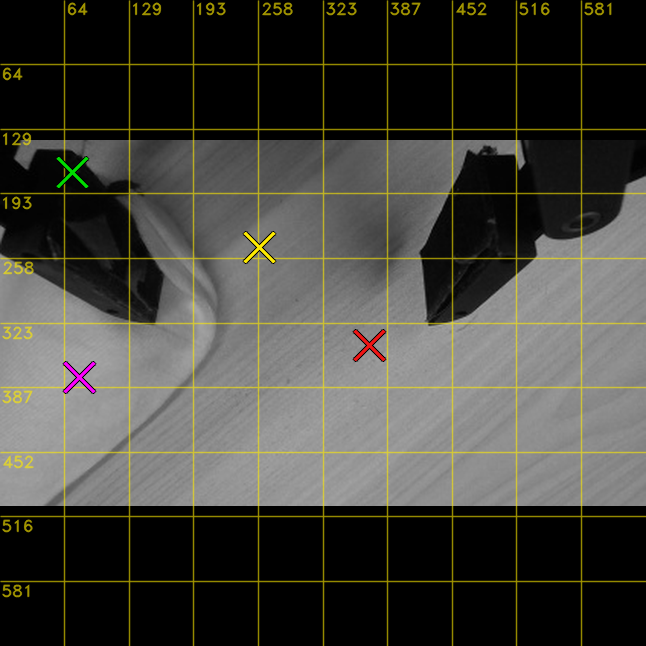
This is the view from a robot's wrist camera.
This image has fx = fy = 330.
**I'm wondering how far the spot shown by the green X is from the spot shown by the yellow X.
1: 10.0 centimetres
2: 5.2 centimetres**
2

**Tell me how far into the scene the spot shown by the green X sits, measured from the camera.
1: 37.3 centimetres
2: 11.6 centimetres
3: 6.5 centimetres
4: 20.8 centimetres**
3

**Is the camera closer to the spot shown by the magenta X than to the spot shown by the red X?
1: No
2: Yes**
2

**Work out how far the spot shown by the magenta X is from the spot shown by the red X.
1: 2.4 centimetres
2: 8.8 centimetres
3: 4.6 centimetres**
2

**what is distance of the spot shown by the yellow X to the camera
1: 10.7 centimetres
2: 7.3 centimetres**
1

